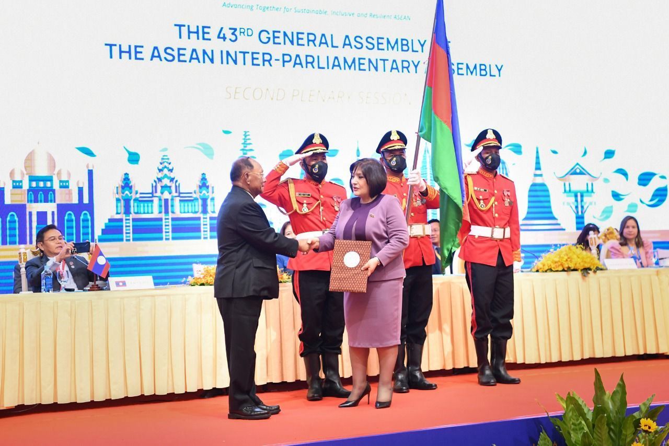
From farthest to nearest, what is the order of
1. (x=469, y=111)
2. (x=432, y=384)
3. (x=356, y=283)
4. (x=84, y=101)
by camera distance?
1. (x=469, y=111)
2. (x=84, y=101)
3. (x=432, y=384)
4. (x=356, y=283)

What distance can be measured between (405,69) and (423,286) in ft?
8.06

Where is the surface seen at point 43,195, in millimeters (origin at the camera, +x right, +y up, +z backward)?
(-2289, 213, -5359)

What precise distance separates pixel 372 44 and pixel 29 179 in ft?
10.2

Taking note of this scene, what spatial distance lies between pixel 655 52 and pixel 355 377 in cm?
513

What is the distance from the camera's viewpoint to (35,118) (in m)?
5.27

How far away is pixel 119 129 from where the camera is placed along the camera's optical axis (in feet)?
17.9

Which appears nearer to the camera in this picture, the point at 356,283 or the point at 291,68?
the point at 356,283

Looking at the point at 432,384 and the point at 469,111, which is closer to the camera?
the point at 432,384

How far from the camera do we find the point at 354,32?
6074 mm

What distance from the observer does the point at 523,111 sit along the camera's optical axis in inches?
259

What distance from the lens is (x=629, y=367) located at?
16.8 ft

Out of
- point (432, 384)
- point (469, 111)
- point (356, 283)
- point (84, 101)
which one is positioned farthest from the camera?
point (469, 111)

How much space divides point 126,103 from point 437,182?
2.62 meters

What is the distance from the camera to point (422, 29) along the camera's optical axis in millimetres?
6273

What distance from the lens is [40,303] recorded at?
425 cm

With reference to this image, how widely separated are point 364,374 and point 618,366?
237cm

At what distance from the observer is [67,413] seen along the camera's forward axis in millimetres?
4234

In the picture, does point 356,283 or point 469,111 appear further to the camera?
point 469,111

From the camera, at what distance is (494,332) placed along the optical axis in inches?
182

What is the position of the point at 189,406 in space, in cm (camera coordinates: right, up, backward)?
(-92, -116, -432)

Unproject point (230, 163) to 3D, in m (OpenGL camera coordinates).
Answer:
(-0.87, 0.50, -5.70)

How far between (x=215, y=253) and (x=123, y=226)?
30.5 inches
